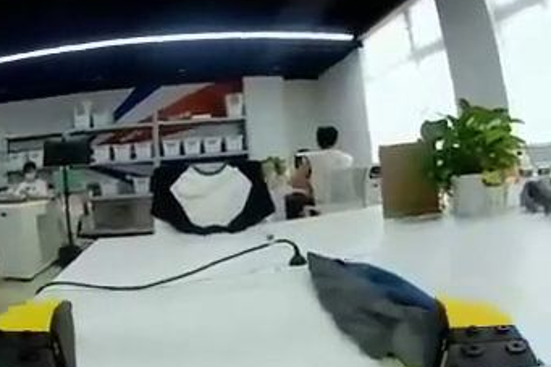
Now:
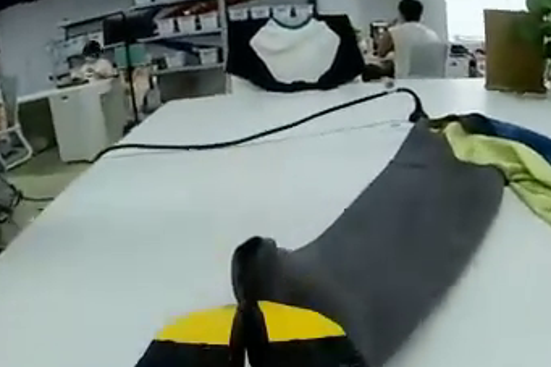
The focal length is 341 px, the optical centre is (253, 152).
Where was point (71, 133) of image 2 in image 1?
[9, 250]
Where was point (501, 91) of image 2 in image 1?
[397, 218]
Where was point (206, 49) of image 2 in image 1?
[139, 177]
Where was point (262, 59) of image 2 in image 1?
[181, 203]
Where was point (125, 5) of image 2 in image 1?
[65, 127]
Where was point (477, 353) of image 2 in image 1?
out of view
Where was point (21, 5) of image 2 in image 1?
out of view
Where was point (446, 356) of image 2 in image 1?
out of view
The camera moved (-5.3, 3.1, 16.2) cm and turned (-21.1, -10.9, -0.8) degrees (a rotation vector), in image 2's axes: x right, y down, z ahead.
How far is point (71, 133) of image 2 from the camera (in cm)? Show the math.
Match in image 1: (9, 250)
Lens distortion: too large to triangulate
Depth by eye ≈ 301.8 cm
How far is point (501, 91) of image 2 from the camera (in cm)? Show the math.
Match in image 1: (397, 218)
Lens distortion: too large to triangulate
Depth by eye ≈ 79.9 cm
